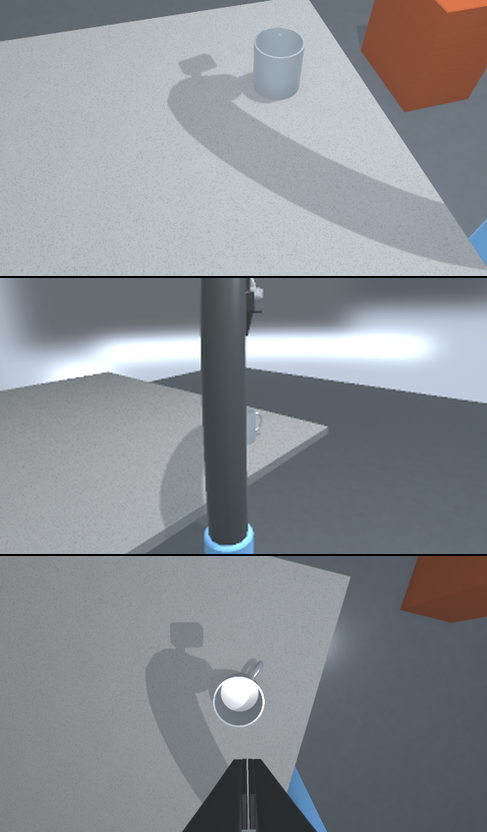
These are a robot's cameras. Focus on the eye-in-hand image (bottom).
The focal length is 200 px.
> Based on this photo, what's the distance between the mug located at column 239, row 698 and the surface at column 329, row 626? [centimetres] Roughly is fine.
approx 23 centimetres
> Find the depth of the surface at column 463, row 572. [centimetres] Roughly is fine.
It's about 93 centimetres away.
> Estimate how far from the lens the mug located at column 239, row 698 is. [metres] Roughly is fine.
The mug located at column 239, row 698 sits about 0.43 metres away.
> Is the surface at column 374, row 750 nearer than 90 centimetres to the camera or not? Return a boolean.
False
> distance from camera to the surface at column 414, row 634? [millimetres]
Close to 1314 millimetres.
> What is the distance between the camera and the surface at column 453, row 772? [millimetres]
I'd say 1485 millimetres.
